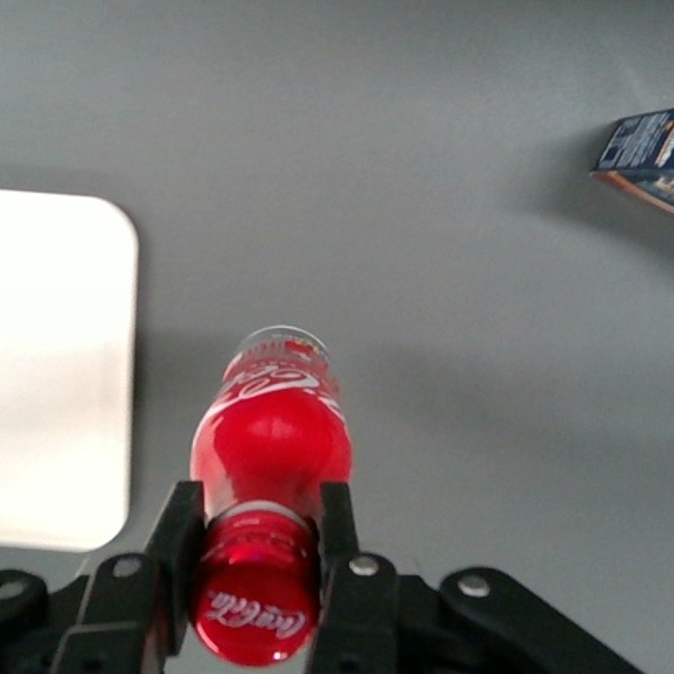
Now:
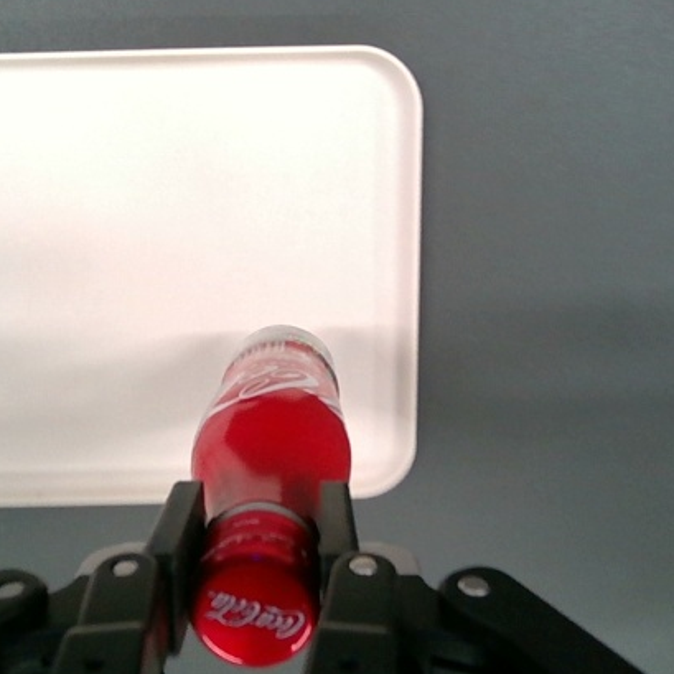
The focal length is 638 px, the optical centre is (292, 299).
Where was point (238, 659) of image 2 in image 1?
moved
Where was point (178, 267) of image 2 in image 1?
out of view
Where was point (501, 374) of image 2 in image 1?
hidden
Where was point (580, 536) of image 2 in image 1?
hidden
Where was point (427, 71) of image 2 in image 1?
[149, 221]
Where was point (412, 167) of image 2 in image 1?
[133, 293]
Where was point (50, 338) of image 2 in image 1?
out of view
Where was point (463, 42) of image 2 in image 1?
[179, 201]
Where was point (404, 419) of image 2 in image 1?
[122, 493]
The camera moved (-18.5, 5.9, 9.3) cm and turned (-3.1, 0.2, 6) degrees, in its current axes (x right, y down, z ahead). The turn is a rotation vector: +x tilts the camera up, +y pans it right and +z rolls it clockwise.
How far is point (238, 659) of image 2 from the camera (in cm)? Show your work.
Same point in image 1: it moved, so can't triangulate
Depth ≈ 12.7 cm
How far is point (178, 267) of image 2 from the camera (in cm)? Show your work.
Same point in image 1: out of view, so can't triangulate
Depth ≈ 37.3 cm
